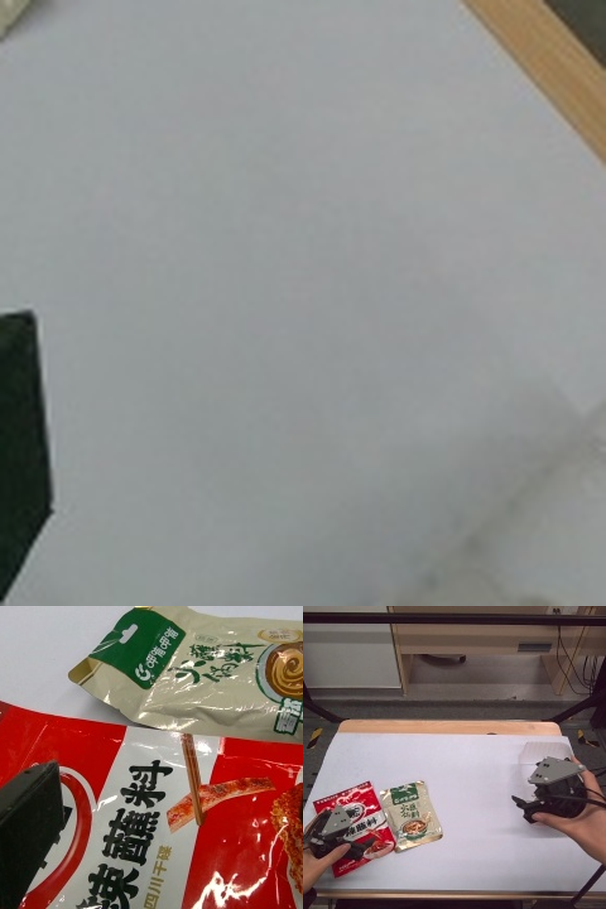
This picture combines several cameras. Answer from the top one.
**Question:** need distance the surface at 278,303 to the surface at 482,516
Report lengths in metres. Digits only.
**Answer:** 0.114

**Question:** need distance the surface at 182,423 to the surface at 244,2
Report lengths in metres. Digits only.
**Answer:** 0.216

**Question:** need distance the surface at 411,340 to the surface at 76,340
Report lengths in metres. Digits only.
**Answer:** 0.135

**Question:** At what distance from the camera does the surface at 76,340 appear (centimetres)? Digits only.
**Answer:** 32.4

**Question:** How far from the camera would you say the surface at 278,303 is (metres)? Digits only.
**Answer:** 0.360

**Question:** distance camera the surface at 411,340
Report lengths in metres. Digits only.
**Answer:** 0.375

